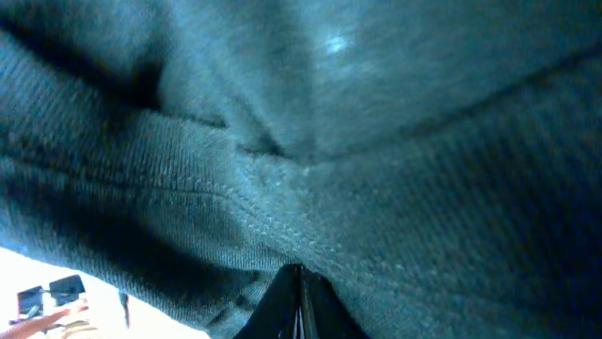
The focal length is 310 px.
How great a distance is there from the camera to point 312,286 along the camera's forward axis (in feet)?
0.25

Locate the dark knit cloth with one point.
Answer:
(377, 141)

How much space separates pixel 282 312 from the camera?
0.06 metres

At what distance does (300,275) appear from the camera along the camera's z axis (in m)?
0.08
